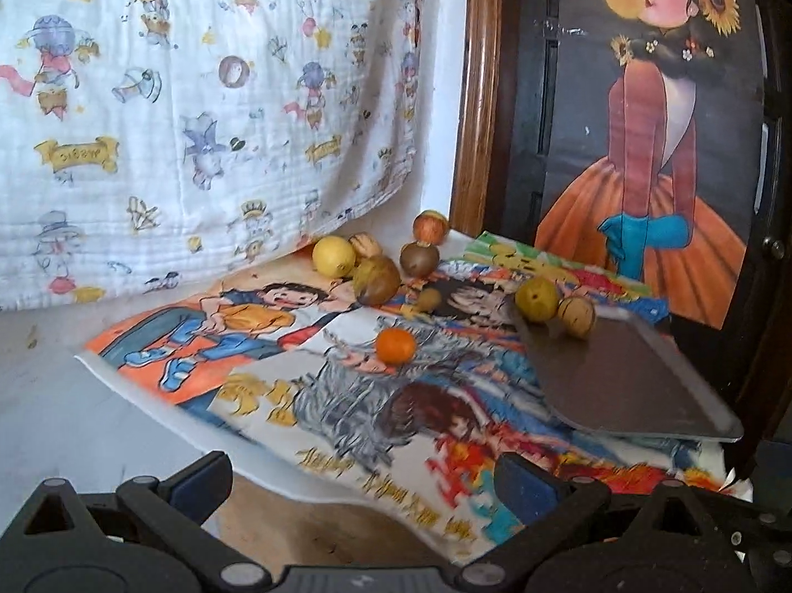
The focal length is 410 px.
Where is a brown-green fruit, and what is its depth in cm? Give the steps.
Position in the image: (376, 282)
Edges: (369, 258), (383, 303)
Span in the image = √((383 - 369)² + (303 - 258)²) = 47 px
True span ≈ 5.1 cm
Depth = focal length · true span / span in the image = 410 · 5.1 / 47 = 44.5 cm
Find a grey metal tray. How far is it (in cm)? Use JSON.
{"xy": [623, 382], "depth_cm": 33.8}
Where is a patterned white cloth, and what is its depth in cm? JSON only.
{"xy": [117, 132], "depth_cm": 24.6}
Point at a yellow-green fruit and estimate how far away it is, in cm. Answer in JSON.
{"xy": [536, 299], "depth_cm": 42.4}
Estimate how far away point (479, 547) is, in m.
0.176
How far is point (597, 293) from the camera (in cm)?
52.3
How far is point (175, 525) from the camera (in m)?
0.071
